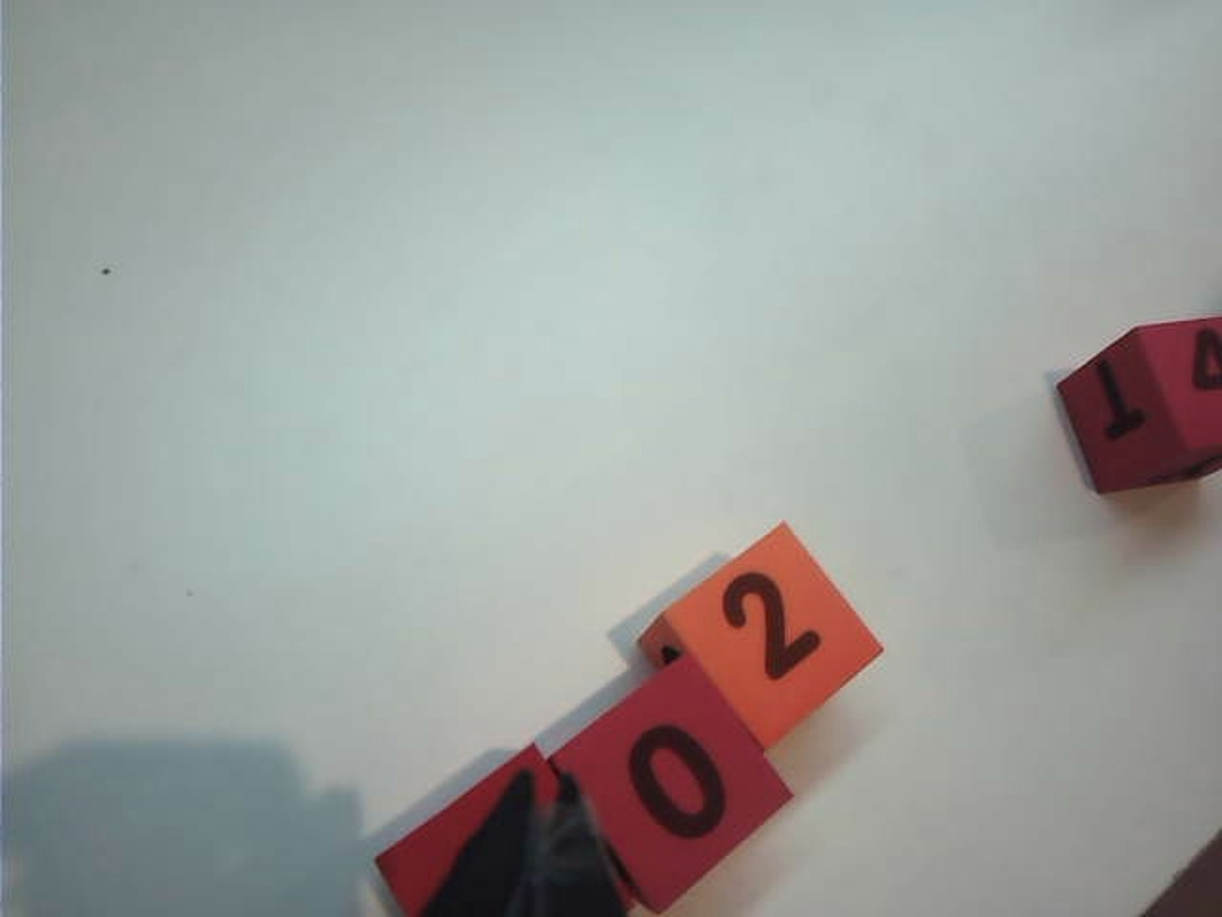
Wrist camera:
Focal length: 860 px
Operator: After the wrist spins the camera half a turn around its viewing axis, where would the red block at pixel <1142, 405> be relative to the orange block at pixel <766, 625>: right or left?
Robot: left
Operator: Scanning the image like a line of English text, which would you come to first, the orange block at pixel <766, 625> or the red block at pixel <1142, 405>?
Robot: the orange block
